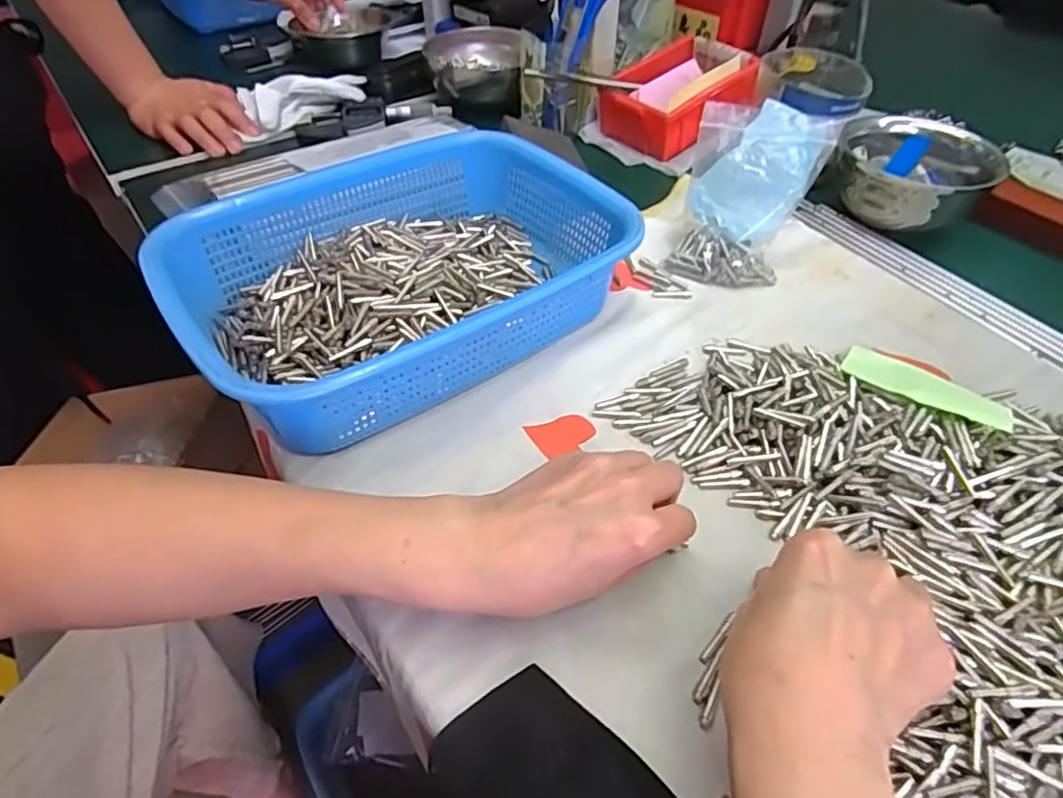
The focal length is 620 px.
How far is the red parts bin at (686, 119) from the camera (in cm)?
64.4
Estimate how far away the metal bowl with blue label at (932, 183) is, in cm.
53.2
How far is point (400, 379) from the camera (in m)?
0.390
